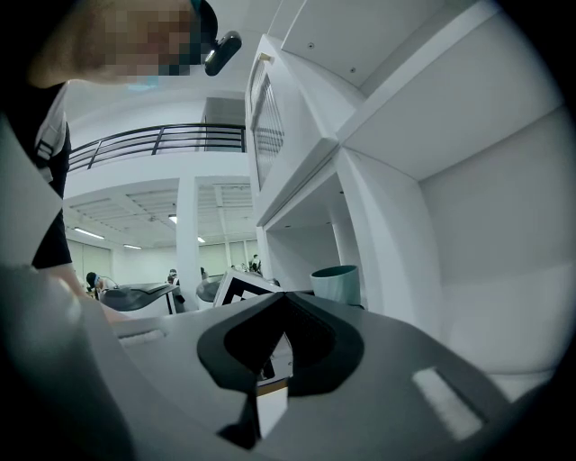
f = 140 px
estimated depth of the cup near <338, 281> (centimeters): 17.4
pixel <358, 211> distance to camera (centimeters): 9.6
pixel <289, 161> camera depth (centimeters): 15.2
depth reading for pixel <261, 163> (centimeters): 29.5
